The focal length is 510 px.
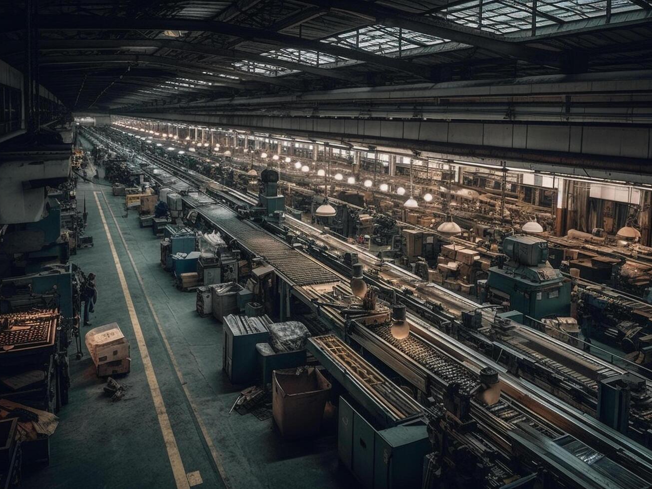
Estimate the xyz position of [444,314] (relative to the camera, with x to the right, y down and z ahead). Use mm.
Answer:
(1662, 972, 6947)

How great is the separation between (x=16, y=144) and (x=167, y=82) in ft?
43.5

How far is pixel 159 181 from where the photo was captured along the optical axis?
86.7ft

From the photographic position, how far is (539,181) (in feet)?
56.8

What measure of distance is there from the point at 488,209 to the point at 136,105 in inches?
953

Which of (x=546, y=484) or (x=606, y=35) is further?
(x=606, y=35)

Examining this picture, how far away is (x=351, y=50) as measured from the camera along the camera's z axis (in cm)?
731

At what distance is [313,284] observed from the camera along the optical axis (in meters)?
8.93

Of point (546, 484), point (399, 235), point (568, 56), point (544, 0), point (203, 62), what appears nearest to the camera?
point (546, 484)

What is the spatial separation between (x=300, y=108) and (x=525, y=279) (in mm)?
7955

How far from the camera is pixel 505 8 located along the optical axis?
5.71 metres

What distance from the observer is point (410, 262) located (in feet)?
52.1

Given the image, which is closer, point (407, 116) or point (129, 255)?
point (407, 116)

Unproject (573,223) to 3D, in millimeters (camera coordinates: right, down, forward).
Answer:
(9400, -786, 18534)

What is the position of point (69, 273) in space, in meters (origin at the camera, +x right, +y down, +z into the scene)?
(-5.04, 0.58, 10.41)

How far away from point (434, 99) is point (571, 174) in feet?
9.45

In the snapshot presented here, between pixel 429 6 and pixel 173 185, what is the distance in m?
19.9

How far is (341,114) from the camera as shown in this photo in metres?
12.2

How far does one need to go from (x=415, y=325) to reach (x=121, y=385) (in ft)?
16.8

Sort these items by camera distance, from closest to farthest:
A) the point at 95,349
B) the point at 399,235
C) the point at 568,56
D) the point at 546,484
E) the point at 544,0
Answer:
the point at 546,484
the point at 544,0
the point at 568,56
the point at 95,349
the point at 399,235

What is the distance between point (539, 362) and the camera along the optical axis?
5.72 meters

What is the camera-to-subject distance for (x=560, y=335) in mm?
8183

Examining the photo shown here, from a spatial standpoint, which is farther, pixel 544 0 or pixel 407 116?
pixel 407 116
